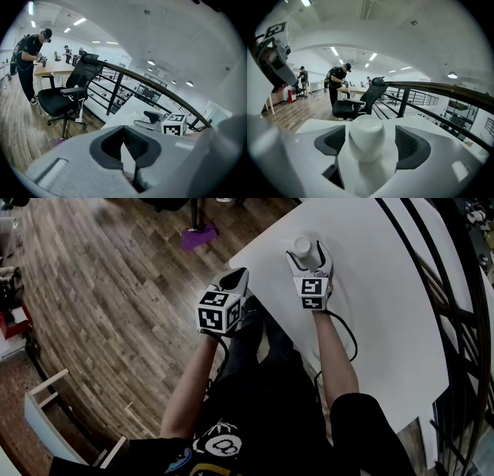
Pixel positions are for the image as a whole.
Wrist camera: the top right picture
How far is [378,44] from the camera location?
5.232 ft

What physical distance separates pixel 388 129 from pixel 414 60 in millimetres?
3314

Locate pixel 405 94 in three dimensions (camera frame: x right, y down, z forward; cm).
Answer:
(39.5, -3.6, 60.1)

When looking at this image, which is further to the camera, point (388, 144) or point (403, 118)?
point (403, 118)

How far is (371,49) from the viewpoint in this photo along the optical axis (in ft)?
5.464

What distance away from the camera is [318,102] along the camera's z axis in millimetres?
2044

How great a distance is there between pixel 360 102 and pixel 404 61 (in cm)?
267.0

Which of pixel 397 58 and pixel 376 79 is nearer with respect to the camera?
pixel 376 79

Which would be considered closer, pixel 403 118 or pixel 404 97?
pixel 403 118

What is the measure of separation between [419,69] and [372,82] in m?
2.977

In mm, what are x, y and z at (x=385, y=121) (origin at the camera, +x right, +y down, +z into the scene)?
(67, 100, 237)

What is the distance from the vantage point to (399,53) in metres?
1.850

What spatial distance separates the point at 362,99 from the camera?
3.679ft

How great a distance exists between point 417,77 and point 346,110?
582.8 centimetres

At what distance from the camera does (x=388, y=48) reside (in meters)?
1.702

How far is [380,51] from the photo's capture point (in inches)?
67.78

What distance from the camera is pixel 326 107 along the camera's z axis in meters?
1.800

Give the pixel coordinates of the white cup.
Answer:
(367, 135)
